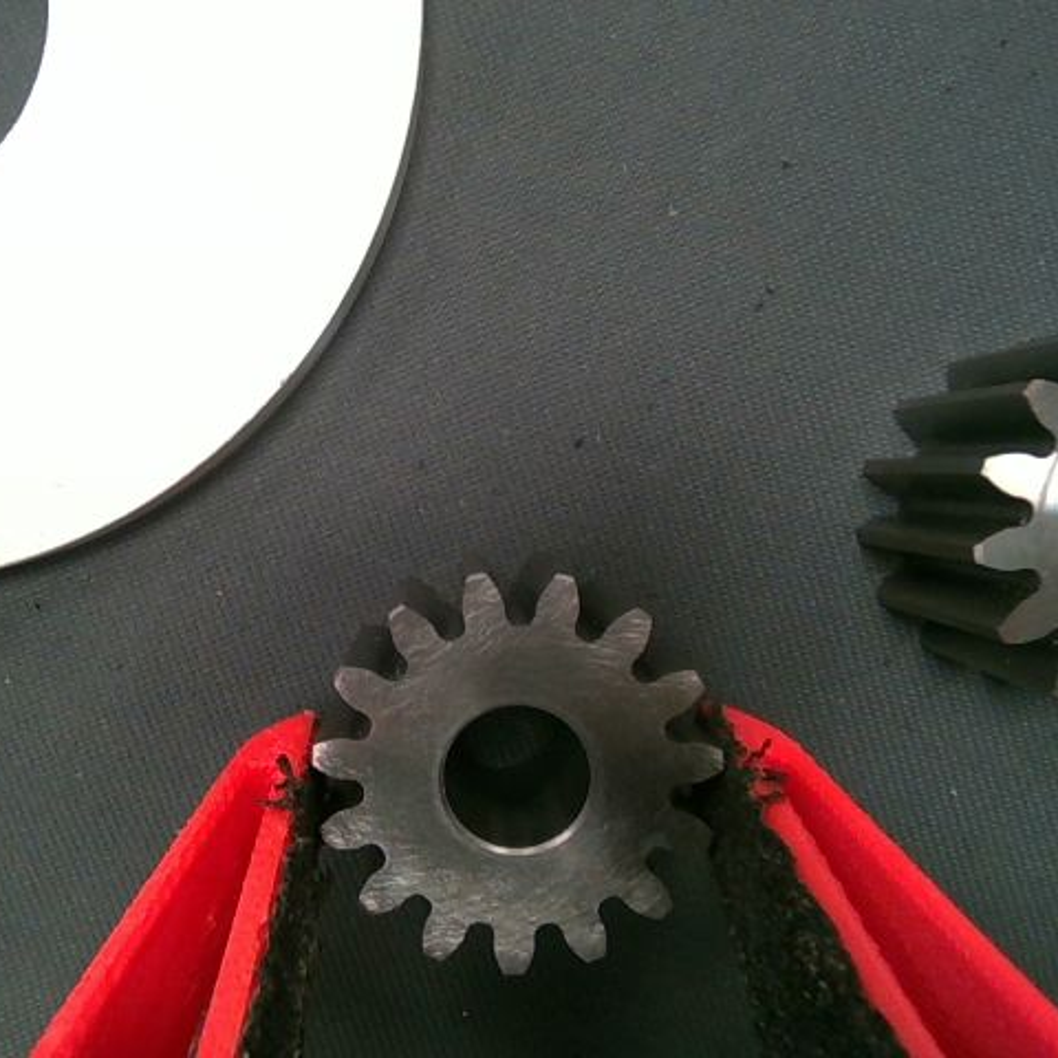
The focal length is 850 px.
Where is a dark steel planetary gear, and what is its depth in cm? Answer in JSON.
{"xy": [519, 765], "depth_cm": 9.7}
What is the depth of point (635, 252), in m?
0.103
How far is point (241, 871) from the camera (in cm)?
8.1
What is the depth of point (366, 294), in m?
0.103
